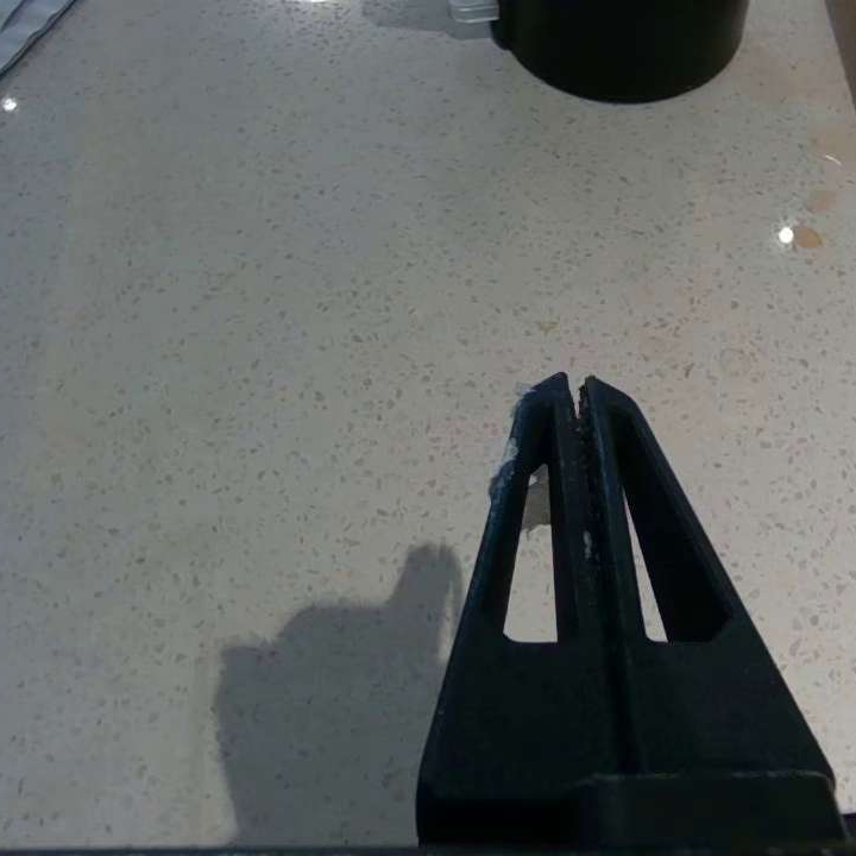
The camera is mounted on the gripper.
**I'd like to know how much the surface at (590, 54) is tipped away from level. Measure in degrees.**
79

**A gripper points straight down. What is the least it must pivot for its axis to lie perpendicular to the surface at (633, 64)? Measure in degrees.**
78

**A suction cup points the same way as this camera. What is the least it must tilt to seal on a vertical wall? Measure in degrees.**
65

